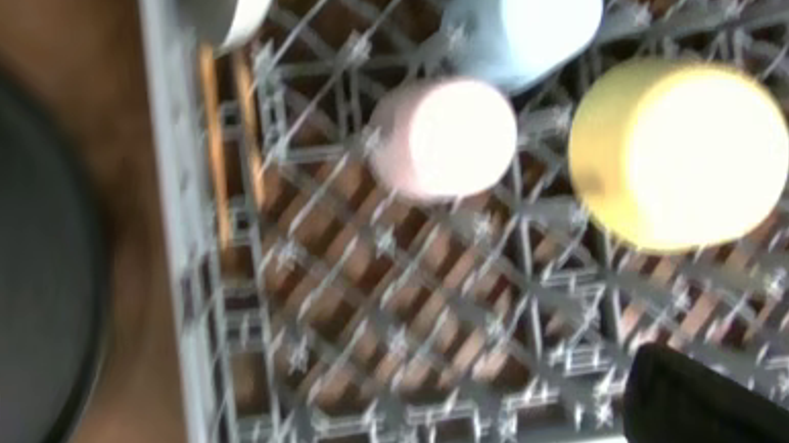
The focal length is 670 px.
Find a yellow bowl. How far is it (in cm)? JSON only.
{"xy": [681, 141], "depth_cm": 36.2}
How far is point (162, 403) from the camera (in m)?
0.427
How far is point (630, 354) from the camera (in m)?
0.429
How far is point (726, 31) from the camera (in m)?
0.449
